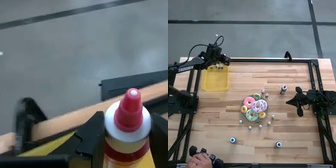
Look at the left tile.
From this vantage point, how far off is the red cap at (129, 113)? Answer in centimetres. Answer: 8.5 cm
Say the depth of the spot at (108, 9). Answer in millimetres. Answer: 1683 mm
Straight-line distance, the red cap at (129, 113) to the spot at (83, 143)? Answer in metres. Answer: 0.029 m
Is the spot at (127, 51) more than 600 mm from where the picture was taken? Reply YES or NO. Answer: YES
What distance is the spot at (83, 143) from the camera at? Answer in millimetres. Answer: 68 mm
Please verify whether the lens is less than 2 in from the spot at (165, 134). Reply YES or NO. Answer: NO
